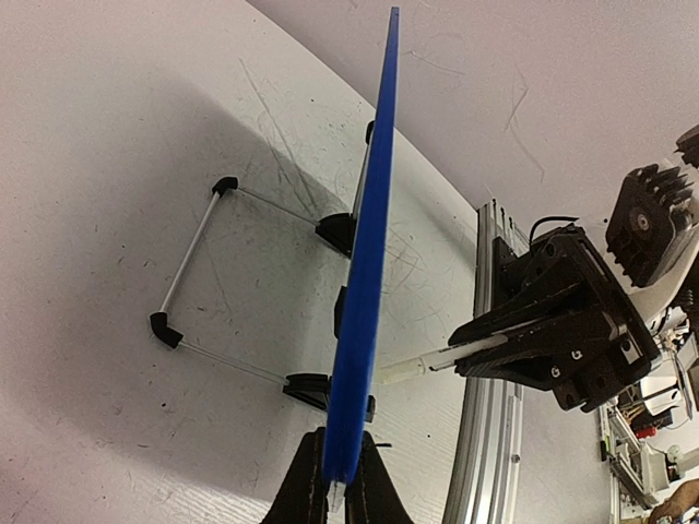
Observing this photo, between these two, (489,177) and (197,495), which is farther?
(489,177)

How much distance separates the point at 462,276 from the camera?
1.657 ft

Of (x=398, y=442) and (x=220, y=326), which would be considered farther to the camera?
(x=398, y=442)

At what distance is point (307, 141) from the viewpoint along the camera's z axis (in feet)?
1.406

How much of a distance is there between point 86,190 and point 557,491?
670 mm

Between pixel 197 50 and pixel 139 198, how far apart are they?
246 millimetres

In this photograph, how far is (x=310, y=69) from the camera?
534mm

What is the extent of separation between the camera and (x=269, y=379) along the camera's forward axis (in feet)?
0.838

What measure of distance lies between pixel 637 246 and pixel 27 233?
1.137 ft

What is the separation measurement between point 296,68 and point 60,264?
439mm

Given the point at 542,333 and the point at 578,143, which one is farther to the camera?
the point at 578,143

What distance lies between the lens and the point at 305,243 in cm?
34.5

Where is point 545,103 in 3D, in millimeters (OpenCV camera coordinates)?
(349, -258, 530)

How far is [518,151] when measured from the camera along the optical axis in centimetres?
59.9

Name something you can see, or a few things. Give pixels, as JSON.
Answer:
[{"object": "thin wire stand", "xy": [197, 235]}]

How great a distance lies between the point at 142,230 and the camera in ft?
0.809

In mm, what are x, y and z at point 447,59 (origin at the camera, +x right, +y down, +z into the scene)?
(178, -325, 542)

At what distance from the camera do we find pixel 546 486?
39.5 cm
